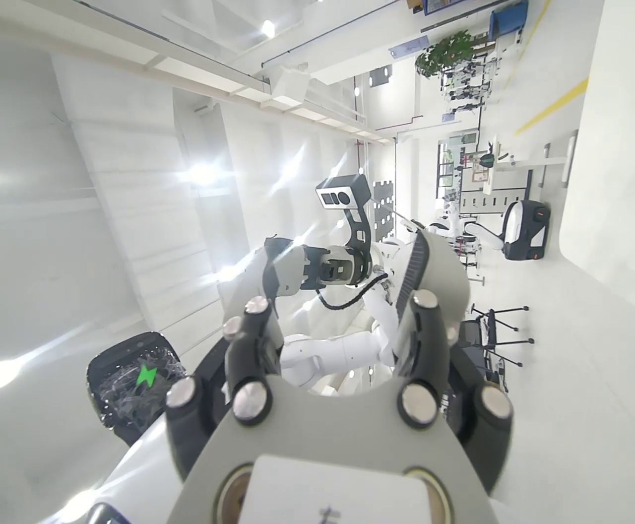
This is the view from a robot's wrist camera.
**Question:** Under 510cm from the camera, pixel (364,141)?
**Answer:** no

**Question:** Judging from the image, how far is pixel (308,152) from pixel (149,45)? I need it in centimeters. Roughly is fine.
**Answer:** My estimate is 354cm.

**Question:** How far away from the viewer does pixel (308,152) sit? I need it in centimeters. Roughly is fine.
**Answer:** I'd say 544cm.

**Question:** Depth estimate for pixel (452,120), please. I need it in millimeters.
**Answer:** About 6042mm.

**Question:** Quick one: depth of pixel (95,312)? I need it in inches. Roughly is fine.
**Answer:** Looks like 105in.

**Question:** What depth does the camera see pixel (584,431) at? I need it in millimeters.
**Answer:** Somewhere near 1407mm.

